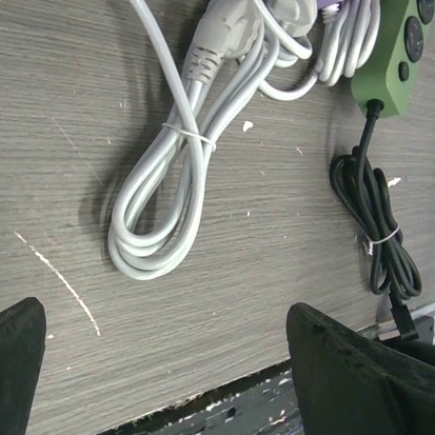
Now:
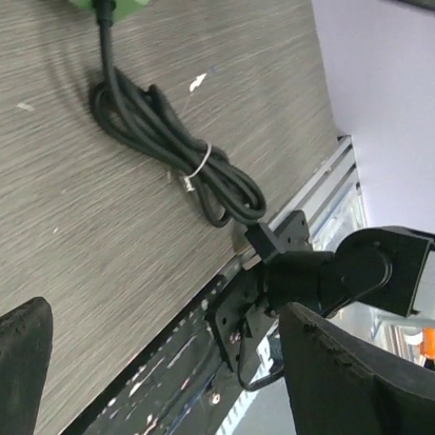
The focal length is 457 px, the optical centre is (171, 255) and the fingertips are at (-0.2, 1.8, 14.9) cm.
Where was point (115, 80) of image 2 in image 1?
[363, 156]
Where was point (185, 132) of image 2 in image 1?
[389, 209]
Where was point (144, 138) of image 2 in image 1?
[363, 202]
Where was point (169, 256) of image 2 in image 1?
[335, 296]
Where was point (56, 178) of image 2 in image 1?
[297, 203]
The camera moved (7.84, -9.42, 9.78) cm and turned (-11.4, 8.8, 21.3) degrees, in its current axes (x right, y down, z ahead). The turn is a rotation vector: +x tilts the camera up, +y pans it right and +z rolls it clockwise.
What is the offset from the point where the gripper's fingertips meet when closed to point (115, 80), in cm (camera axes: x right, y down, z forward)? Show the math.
Match in image 1: (363, 156)
Lens distortion: small
Corrected for the turn = (363, 156) rotated by (11.4, -8.8, -21.3) degrees = (231, 10)
Shift in x = 231 - 115 = 116 px
Pixels from centre = 231 - 171 = 60 px
Depth = (focal length * move right - pixels from centre * move ahead) / shift = (457 * 7.84 - 60 * 9.78) / 116 = (3582.88 - 586.8) / 116 = 2996.08 / 116 = 25.8 cm
Right of the camera = (x - centre x) * depth / focal length = (115 - 171) * 25.8 / 457 = -3.2 cm
Down from the camera = (y - centre y) * depth / focal length = (80 - 255) * 25.8 / 457 = -9.9 cm
From the fingertips = (right, down, depth) - fingertips = (-3.2, -9.9, 25.8) - (-0.2, 1.8, 14.9) = (-3.0, -11.7, 10.9) cm
Between the fingers? no
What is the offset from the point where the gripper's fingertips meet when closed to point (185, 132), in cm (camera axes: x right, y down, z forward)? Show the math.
Match in image 1: (389, 209)
Lens distortion: small
Corrected for the turn = (389, 209) rotated by (11.4, -8.8, -21.3) degrees = (271, 56)
Shift in x = 271 - 185 = 86 px
Pixels from centre = 271 - 171 = 100 px
Depth = (focal length * move right - pixels from centre * move ahead) / shift = (457 * 7.84 - 100 * 9.78) / 86 = (3582.88 - 978) / 86 = 2604.88 / 86 = 30.3 cm
Right of the camera = (x - centre x) * depth / focal length = (185 - 171) * 30.3 / 457 = 0.9 cm
Down from the camera = (y - centre y) * depth / focal length = (132 - 255) * 30.3 / 457 = -8.2 cm
From the fingertips = (right, down, depth) - fingertips = (0.9, -8.2, 30.3) - (-0.2, 1.8, 14.9) = (1.1, -10.0, 15.4) cm
Between the fingers? no
